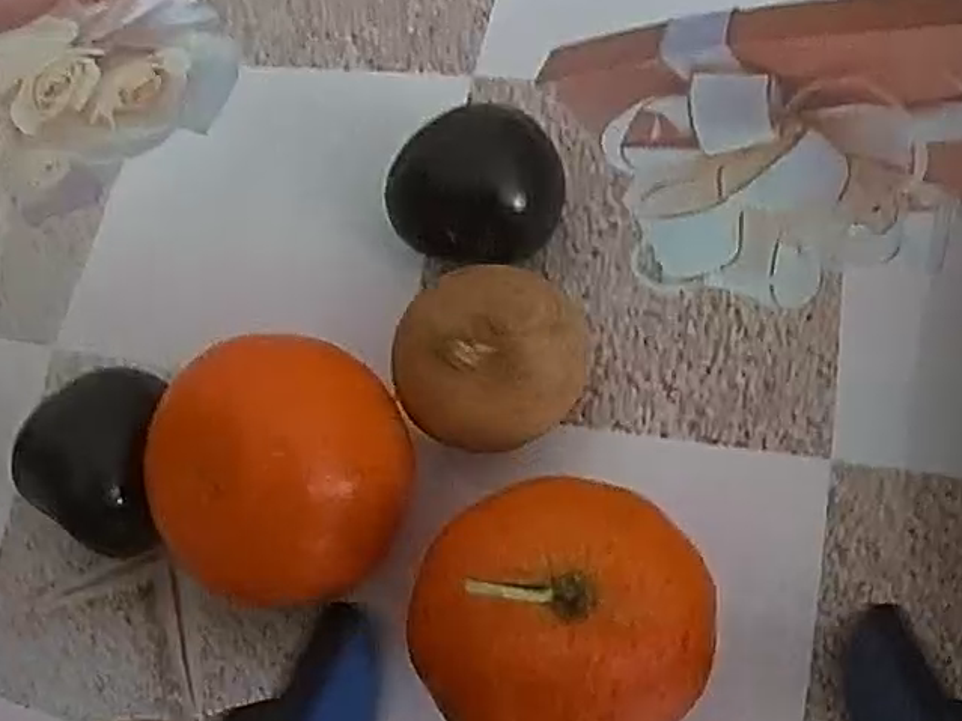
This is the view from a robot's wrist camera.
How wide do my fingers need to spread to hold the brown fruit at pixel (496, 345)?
About 0.027 m
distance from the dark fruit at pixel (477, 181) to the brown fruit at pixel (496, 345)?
About 0.025 m
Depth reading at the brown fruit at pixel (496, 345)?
About 0.122 m
